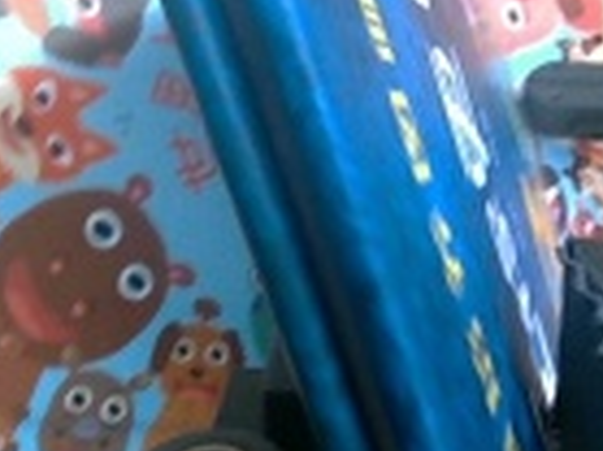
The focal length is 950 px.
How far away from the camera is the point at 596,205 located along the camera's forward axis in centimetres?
35.3

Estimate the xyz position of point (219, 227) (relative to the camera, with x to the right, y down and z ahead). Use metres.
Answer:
(-0.022, 0.001, 0.267)

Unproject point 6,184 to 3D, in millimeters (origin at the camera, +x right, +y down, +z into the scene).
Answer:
(-71, -10, 238)

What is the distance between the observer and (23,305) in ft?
0.771

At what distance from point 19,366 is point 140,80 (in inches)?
3.26

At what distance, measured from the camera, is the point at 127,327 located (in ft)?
0.813

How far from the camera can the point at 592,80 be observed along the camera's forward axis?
1.054 ft

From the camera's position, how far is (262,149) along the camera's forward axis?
70 mm

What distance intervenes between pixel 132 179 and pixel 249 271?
0.041m

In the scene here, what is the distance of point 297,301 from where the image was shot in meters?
0.071

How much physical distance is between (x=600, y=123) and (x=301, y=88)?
27.6 cm

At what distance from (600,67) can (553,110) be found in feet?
0.079

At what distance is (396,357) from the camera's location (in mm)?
70

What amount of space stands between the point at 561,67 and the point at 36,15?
174mm

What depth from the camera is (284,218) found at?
0.070 meters

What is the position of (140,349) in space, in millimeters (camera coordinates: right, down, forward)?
(-41, 33, 249)

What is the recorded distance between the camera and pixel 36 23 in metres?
0.249
